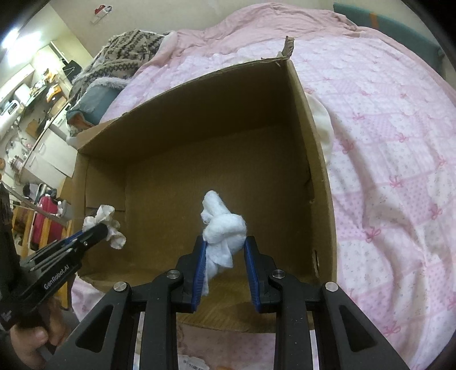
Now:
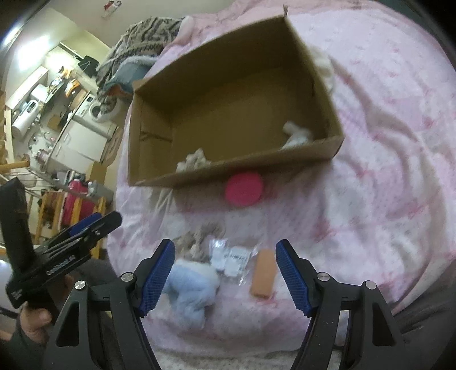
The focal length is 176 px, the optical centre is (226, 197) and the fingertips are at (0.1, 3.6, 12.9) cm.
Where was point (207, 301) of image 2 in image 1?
out of view
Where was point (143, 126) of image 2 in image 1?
[88, 199]
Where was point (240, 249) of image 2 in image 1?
[200, 361]
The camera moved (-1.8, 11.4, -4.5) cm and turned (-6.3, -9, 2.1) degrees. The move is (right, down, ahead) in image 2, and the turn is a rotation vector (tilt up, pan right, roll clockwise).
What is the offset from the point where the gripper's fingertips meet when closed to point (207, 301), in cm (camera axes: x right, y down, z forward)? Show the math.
Same point in image 1: out of view, so can't triangulate
Depth by eye ≈ 15.9 cm
Right of the camera ≈ -2.0 cm
Down from the camera ≈ 10.8 cm
From the fingertips = (right, down, depth) − fingertips = (-2.0, 10.8, 15.9) − (0.1, 3.6, 12.9) = (-2.1, 7.2, 3.0) cm
Would the fingertips close on that exact spot? no
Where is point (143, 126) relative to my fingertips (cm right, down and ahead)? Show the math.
Same point in image 1: (88, 199)
Lens distortion: too large to triangulate
Depth by eye ≈ 27.2 cm
Right of the camera ≈ -14.9 cm
Down from the camera ≈ -12.8 cm
From the fingertips = (right, down, depth) − fingertips = (-14.9, -12.8, 27.2) − (0.1, 3.6, 12.9) = (-15.0, -16.4, 14.3) cm
Would the fingertips close on that exact spot? no
